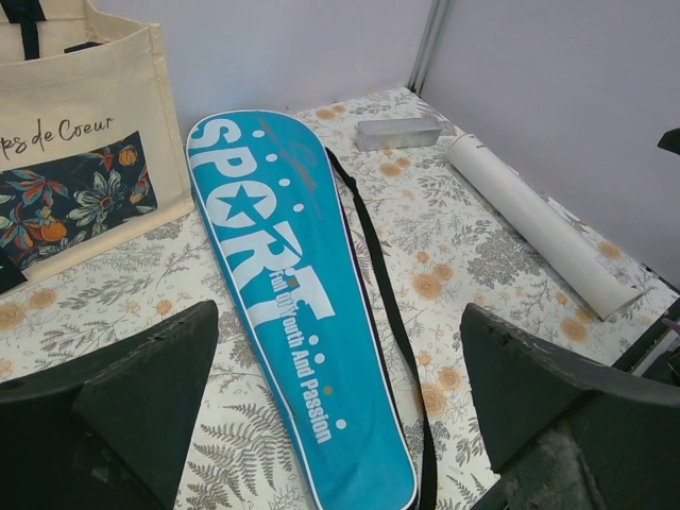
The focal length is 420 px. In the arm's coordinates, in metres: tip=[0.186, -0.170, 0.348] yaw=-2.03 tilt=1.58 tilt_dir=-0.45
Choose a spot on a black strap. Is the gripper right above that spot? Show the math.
Black strap: at (428, 483)
Where the gripper would land: (286, 503)
Gap right in the image ≈ 0.145 m
Gap up in the image ≈ 0.023 m
Image right, in the arm's axes = (cos(yaw), sin(yaw)) = (cos(-2.03), sin(-2.03)) = (-0.443, -0.896)
Image up, in the arm's axes = (-sin(yaw), cos(yaw)) = (0.896, -0.443)
Move = gap right × image right + gap up × image up = 0.145 × (-0.443, -0.896) + 0.023 × (0.896, -0.443) = (-0.044, -0.140) m
New position = tip + move = (0.186, -0.170) + (-0.044, -0.140) = (0.142, -0.310) m
Length of the move = √((-0.044)² + (-0.140)²) = 0.147 m
Lined up (within 0.02 m)? 0.147 ≥ 0.02, so no
